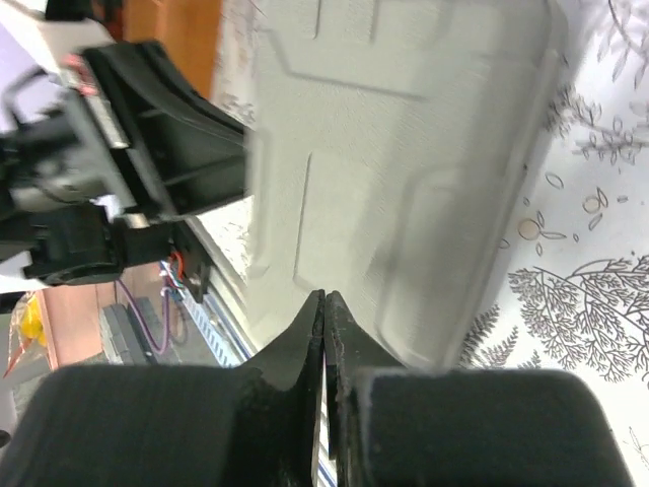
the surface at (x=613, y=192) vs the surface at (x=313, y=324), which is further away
the surface at (x=613, y=192)

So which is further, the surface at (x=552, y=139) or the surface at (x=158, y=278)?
the surface at (x=158, y=278)

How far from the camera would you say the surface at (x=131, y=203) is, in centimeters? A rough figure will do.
23cm

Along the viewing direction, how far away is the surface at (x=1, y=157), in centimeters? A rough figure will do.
24cm

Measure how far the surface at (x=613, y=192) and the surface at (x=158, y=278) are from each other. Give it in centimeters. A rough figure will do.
58cm

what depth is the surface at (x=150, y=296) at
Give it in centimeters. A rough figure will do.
65cm

